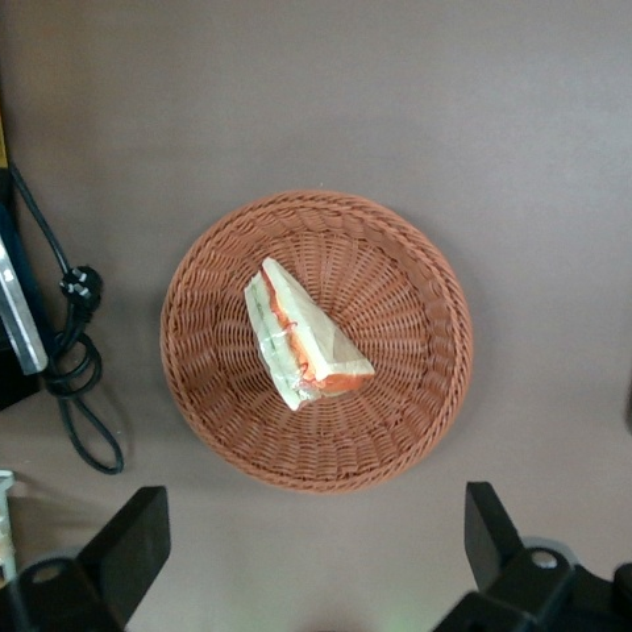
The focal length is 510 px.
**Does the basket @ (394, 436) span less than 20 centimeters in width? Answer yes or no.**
no

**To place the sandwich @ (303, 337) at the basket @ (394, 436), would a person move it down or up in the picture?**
down

